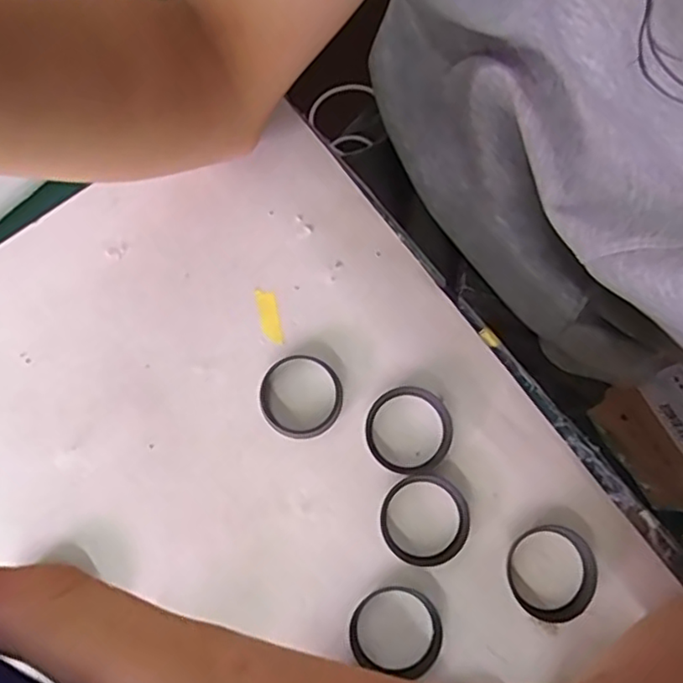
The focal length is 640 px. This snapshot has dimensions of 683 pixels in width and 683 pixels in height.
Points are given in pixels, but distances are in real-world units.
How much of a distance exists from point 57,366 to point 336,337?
15.1cm

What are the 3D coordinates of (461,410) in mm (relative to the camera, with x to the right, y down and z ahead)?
(64, 37, 340)

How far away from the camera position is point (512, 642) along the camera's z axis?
315 mm

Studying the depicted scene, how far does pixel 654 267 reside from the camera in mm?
313

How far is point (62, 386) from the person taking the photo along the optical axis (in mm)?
342

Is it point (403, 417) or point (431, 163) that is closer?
point (403, 417)

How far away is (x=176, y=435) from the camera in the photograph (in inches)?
13.29

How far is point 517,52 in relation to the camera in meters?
0.461

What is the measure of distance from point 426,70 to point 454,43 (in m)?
0.029

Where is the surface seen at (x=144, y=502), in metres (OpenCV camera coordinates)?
(-0.101, 0.083, 0.329)

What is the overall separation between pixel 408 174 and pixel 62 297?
26.6 centimetres

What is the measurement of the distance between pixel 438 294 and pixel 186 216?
0.487 ft

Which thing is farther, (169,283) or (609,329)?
(609,329)

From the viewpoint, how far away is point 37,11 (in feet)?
0.764

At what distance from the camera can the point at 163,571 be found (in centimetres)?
32.0

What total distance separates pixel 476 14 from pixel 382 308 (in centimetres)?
20.3

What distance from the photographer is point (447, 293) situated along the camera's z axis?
1.164ft

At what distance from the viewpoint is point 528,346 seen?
481 mm

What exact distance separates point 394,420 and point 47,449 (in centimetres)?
18.3

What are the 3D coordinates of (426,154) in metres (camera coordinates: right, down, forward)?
(0.064, -0.140, 0.482)

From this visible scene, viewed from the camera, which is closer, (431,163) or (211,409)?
(211,409)
